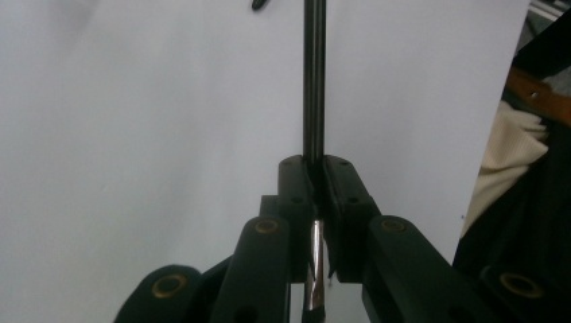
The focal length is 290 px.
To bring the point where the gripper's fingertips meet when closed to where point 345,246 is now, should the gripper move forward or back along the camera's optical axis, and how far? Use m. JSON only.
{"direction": "back", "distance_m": 0.037}

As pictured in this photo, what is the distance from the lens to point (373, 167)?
19.4cm

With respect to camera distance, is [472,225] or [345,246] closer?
[345,246]

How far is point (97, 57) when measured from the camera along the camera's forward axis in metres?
0.179

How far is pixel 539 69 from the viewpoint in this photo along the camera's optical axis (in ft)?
1.335

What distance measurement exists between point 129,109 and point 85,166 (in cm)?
4.2

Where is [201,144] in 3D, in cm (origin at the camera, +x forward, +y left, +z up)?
(18.1, 5.2, 1.1)

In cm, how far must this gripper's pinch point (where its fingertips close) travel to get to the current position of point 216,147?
8.8

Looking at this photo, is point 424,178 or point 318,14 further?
point 424,178

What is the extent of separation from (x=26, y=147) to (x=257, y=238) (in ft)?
0.581

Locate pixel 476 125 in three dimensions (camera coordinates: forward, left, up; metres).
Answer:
(0.208, -0.136, 0.026)

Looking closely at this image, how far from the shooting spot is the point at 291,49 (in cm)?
19.7

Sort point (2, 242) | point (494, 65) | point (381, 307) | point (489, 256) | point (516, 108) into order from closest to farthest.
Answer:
point (381, 307) → point (2, 242) → point (494, 65) → point (489, 256) → point (516, 108)

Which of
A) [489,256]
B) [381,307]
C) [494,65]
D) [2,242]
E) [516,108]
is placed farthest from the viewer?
[516,108]

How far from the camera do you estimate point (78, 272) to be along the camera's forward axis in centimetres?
16.3

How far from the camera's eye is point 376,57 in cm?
20.5

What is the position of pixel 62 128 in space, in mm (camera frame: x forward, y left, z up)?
(171, 132, 20)

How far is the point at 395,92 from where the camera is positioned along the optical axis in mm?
203

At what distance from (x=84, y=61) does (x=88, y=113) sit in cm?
3.3

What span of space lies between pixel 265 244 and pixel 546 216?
277mm

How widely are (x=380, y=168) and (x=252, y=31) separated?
4.94 inches

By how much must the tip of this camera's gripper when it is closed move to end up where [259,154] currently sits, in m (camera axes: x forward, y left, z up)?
(0.072, 0.026, 0.012)

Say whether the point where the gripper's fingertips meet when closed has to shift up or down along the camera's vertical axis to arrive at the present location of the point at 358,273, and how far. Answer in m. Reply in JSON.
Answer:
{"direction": "down", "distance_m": 0.023}

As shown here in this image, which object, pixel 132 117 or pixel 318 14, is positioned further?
pixel 132 117

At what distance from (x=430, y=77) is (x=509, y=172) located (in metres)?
0.142

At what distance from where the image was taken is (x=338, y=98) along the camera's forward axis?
0.197 metres

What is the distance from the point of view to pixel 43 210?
0.164 m
